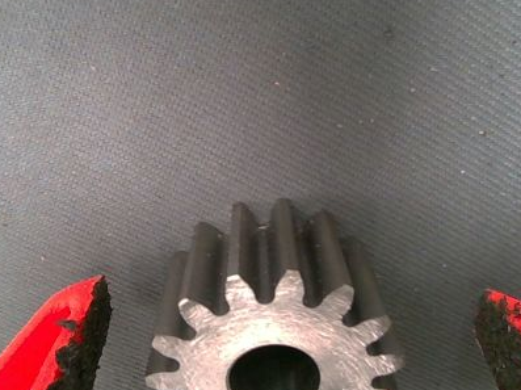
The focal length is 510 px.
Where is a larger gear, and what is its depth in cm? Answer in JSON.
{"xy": [273, 356], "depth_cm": 9.3}
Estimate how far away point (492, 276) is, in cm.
10.6
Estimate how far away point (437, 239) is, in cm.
10.2
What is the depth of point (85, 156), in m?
0.096
